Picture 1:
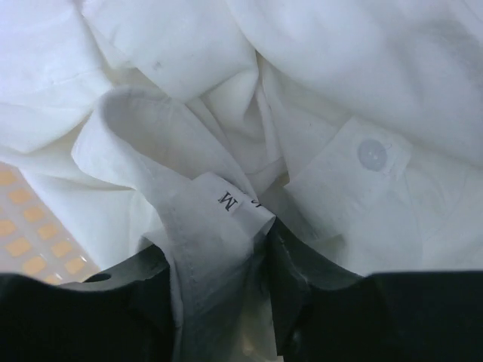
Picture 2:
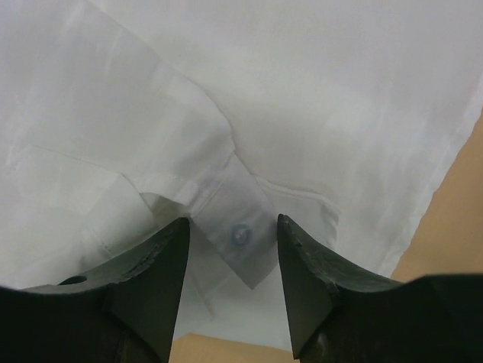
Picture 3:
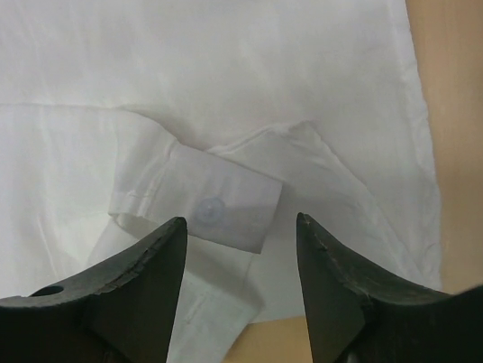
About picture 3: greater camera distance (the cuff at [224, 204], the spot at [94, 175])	the spot at [94, 175]
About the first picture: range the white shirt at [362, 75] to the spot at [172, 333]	4.6 inches
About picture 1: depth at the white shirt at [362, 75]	4.8 inches
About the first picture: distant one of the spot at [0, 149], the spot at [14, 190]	the spot at [14, 190]
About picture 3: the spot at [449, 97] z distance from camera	5.8 inches
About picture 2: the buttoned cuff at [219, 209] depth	6.0 inches
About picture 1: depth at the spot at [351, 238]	5.4 inches
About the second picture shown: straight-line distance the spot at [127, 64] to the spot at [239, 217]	3.5 inches
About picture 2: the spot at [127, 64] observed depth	5.3 inches
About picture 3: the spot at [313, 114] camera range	6.5 inches
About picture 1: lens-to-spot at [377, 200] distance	5.3 inches
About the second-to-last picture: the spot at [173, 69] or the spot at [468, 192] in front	the spot at [173, 69]
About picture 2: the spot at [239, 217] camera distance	6.2 inches
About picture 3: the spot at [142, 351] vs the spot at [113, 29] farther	the spot at [113, 29]
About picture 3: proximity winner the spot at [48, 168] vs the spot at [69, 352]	the spot at [69, 352]
